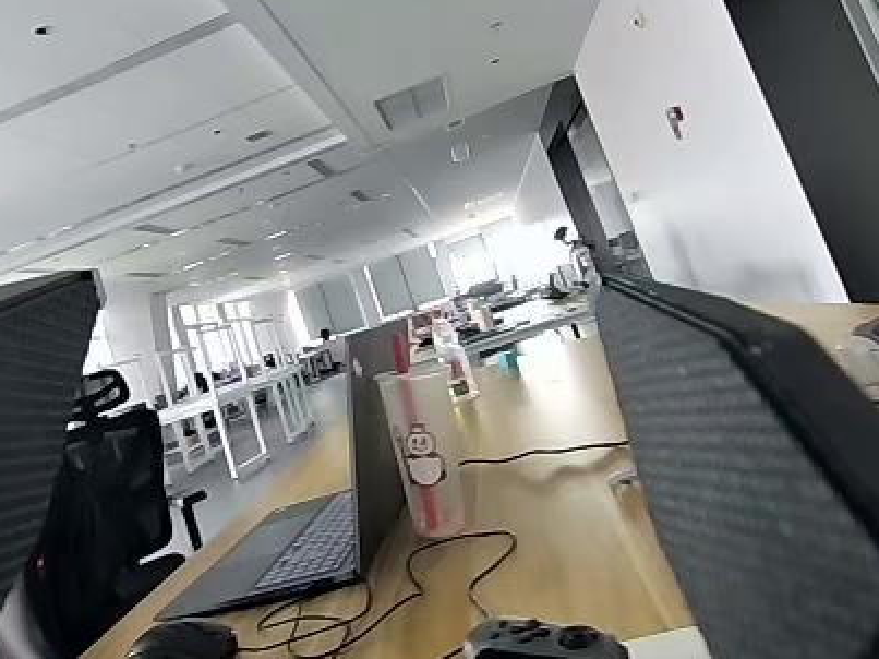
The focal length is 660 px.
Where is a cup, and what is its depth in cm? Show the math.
Position in the image: (419, 413)
Edges: (397, 458), (459, 444)
Apparent size = sqrt((459 - 397)^2 + (458 - 444)^2) = 64 px
Real size ≈ 7.0 cm
Distance from the camera = focal length * real size / apparent size = 660 * 7.0 / 64 = 72.2 cm
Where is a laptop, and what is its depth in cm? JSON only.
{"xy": [319, 544], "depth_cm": 77.1}
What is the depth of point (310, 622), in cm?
59.0
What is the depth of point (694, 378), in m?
0.071
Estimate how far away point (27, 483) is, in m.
0.076
